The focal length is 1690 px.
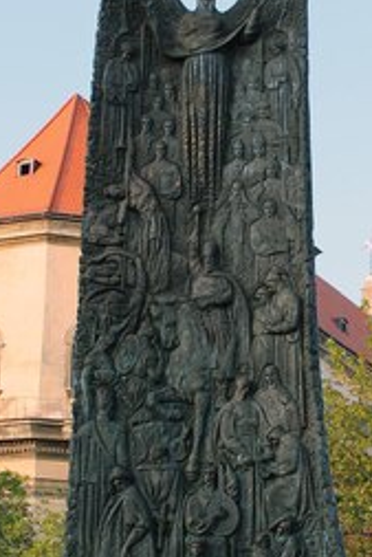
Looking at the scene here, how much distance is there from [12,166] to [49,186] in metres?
2.20

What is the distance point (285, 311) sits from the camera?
10.9 metres

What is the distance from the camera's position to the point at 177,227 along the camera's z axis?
11.3 m

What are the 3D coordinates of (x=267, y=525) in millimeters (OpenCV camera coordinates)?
(508, 1544, 10530)

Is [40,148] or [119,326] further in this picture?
[40,148]

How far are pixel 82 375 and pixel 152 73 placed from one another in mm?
2163

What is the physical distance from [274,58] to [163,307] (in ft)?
6.19

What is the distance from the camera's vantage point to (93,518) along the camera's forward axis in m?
10.8

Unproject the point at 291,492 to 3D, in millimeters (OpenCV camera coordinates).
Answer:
(663, 1342, 10580)

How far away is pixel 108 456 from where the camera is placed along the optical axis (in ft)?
35.7

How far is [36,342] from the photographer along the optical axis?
3688 centimetres

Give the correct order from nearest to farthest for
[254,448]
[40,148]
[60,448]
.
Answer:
1. [254,448]
2. [60,448]
3. [40,148]

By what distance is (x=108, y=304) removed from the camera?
11.2 meters

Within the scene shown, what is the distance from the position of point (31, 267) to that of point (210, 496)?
27.1 meters

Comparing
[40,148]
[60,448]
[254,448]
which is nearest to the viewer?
[254,448]

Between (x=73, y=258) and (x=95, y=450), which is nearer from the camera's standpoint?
(x=95, y=450)

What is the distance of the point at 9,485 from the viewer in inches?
1294

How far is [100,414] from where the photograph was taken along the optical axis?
10966 mm

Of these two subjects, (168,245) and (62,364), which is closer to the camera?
(168,245)

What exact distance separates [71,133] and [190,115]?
3012cm

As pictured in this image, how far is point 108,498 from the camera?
1079 cm

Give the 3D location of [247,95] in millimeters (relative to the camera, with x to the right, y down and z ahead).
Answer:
(419, -1233, 11542)

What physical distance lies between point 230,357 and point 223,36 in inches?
89.4
